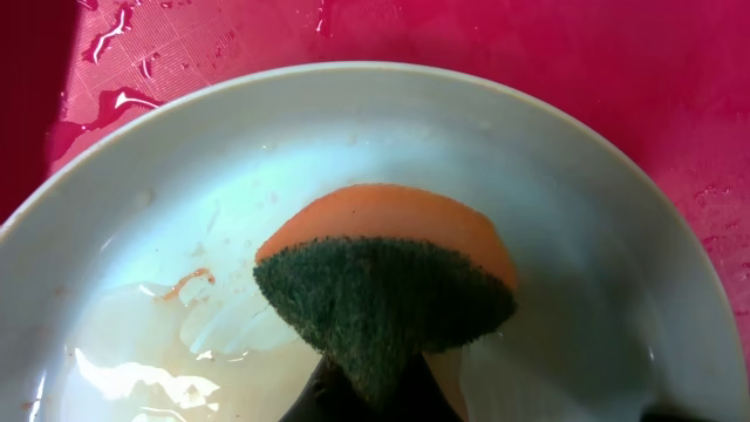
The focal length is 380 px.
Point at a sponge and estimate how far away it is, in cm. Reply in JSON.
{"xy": [387, 274], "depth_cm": 7.5}
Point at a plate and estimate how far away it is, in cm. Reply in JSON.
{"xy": [147, 338], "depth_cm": 9.8}
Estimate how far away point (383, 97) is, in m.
0.088
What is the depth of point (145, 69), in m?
0.092
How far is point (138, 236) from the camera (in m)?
0.094
